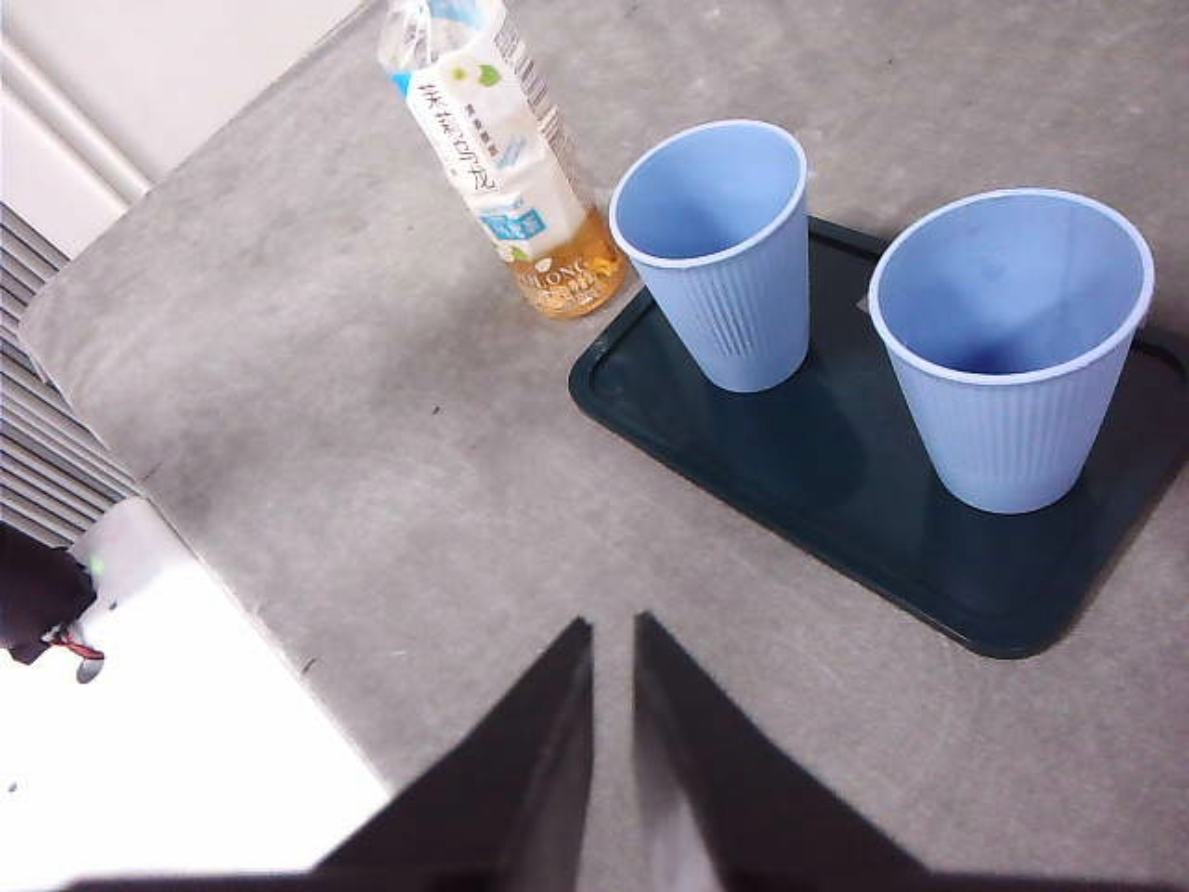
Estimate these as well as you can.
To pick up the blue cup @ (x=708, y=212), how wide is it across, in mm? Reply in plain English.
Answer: I'd estimate 76 millimeters.
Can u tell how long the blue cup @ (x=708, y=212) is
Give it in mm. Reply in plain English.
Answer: around 118 millimeters
